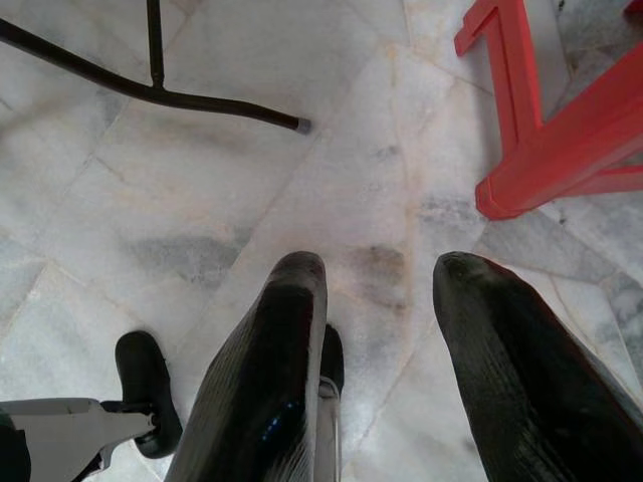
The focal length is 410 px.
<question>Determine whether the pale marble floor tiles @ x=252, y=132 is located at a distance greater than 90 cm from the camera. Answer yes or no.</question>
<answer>no</answer>
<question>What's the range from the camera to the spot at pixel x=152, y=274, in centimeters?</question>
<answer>67.3 cm</answer>
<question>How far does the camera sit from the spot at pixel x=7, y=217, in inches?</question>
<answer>27.6 in</answer>
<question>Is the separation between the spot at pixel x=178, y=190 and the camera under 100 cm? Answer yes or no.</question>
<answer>yes</answer>
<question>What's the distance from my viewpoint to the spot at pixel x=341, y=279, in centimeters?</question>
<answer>66.2 cm</answer>
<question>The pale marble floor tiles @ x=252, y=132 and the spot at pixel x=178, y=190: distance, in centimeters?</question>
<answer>16.1 cm</answer>
